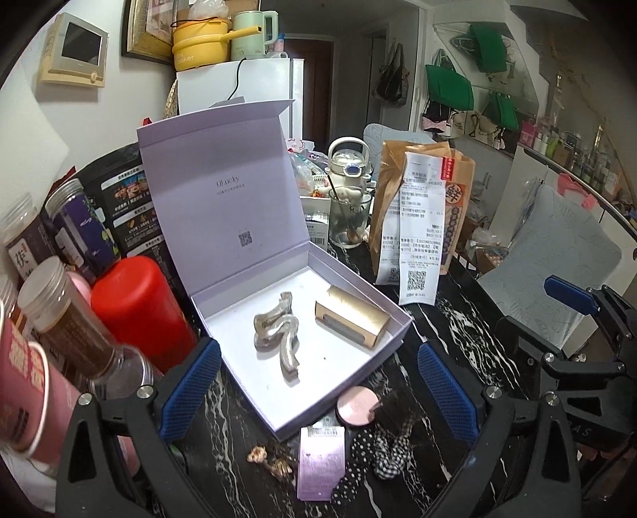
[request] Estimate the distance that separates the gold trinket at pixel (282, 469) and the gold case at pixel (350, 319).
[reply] 20.8 cm
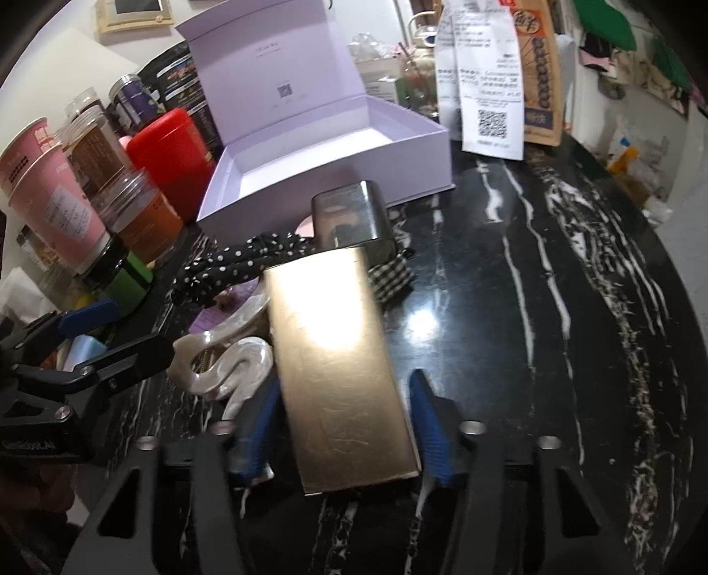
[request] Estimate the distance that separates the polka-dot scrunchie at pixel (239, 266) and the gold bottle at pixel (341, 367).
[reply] 8.7 cm
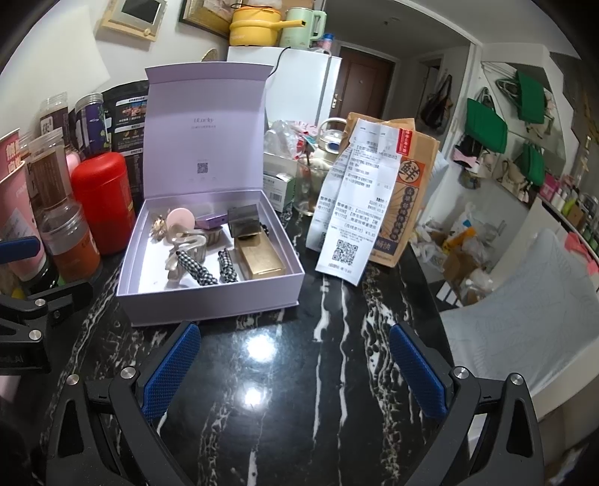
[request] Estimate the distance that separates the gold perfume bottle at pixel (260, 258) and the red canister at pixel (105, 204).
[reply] 25.2 cm
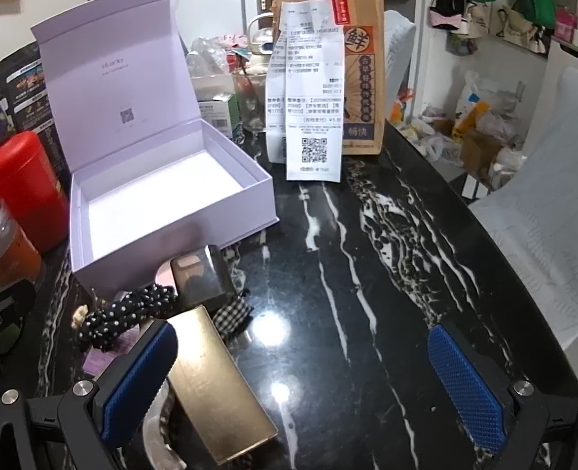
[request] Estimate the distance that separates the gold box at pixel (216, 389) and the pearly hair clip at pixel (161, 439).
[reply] 6.5 cm
